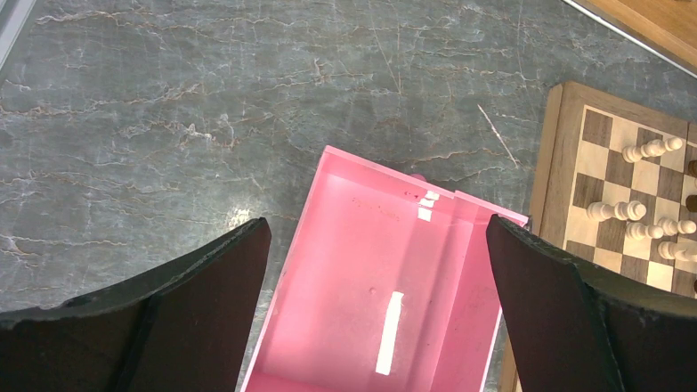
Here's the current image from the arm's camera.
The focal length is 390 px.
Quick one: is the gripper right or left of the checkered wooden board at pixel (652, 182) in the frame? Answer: left
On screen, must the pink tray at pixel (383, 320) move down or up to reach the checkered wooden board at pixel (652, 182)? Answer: up
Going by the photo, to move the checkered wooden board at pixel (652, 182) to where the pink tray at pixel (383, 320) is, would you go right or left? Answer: left
